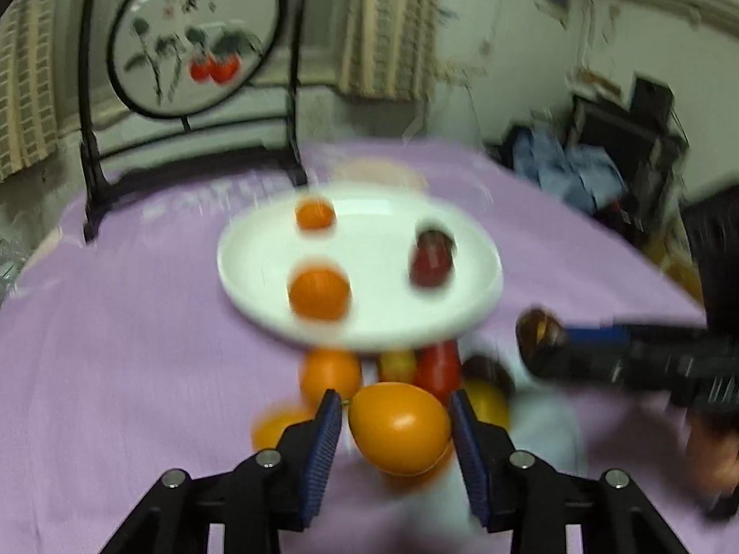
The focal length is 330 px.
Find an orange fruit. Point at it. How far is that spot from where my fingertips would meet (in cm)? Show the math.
Where the fingertips would meet: at (393, 398), depth ≈ 13.1 cm
Orange fruit: at (399, 428), depth ≈ 10.0 cm
Forward = object depth - fingertip depth = 10.0 - 13.1 = -3.1 cm
Right of the fingertips ≈ 0.2 cm
Down from the fingertips ≈ 0.2 cm
Distance = √(forward² + right² + down²) = √((-3.1)² + 0.2² + 0.2²) = 3.1 cm
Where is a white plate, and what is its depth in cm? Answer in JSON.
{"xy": [245, 272], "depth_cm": 26.3}
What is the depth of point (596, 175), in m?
0.977
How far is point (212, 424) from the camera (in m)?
0.170
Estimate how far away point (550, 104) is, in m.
1.264
